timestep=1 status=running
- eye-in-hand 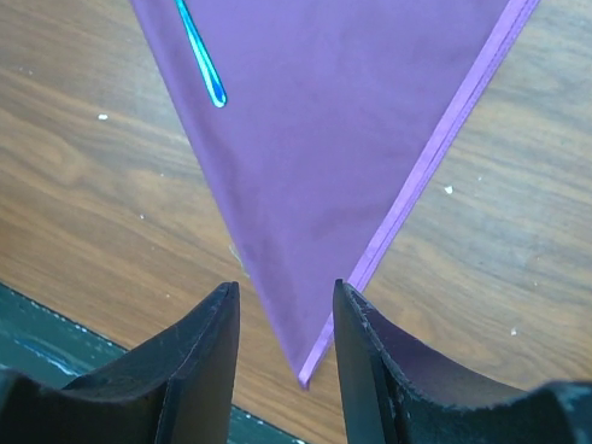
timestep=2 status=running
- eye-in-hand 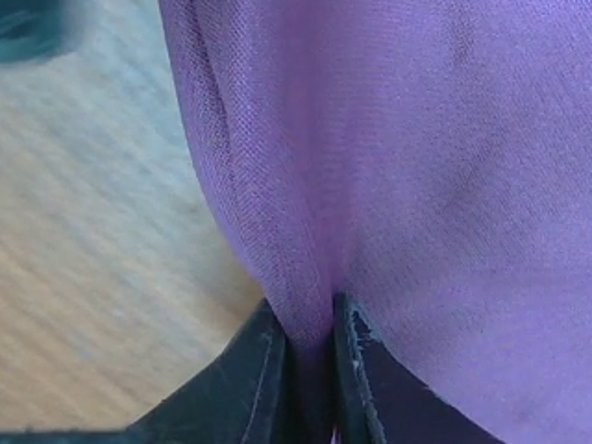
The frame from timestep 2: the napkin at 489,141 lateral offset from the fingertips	right: 3.3 cm
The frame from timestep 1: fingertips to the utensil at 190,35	25.4 cm
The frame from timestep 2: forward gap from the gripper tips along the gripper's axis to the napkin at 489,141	1.6 cm
